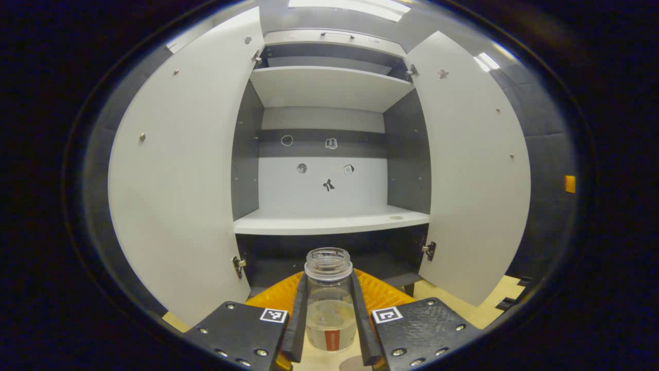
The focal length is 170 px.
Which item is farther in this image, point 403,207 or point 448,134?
point 403,207

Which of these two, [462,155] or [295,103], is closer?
[462,155]

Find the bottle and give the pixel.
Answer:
(329, 304)

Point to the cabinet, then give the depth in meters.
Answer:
[329, 129], 0.626 meters

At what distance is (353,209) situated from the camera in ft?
2.072

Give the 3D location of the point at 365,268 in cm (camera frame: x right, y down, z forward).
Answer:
(12.1, 30.5, 48.3)

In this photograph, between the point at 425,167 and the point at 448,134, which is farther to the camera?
the point at 425,167

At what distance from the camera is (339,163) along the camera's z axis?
2.092 feet

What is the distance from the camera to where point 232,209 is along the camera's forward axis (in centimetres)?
33.6

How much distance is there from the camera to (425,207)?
1.394ft

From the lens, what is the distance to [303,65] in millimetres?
481

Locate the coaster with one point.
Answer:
(352, 365)

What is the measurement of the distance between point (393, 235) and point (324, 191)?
0.335m

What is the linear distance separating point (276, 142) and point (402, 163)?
48.2cm

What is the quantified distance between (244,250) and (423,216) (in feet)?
1.623

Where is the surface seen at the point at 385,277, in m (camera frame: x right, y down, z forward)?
(0.173, 0.311, 0.418)

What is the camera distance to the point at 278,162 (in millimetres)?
600

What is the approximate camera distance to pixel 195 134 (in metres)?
0.175

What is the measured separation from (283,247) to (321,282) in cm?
53.9

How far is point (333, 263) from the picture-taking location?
0.385 feet
